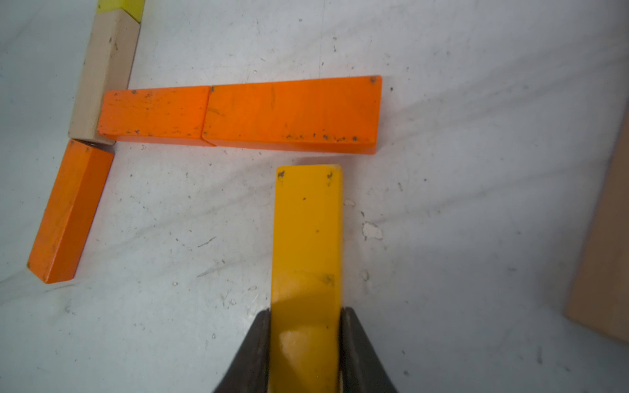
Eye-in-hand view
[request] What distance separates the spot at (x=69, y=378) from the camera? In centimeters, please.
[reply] 13.7 centimeters from the camera.
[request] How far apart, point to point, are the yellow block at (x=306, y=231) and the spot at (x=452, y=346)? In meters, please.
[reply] Roughly 0.067 meters in a straight line.
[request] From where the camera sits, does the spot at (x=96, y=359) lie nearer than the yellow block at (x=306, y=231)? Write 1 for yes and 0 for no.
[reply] 0
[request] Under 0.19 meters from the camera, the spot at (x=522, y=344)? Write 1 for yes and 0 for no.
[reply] 1
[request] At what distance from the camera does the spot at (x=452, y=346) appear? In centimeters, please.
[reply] Roughly 8.2 centimeters from the viewpoint.
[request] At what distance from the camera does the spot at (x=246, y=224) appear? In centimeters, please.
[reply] About 11.2 centimeters from the camera.
